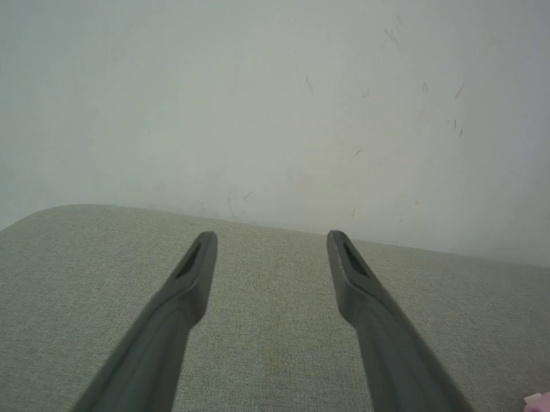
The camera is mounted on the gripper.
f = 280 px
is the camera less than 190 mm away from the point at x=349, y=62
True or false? False
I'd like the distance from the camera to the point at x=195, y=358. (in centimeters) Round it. That's 24 cm.
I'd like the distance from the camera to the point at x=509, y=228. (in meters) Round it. I'd say 0.61 m.
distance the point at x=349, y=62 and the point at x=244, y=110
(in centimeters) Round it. Around 20 cm, point to point.
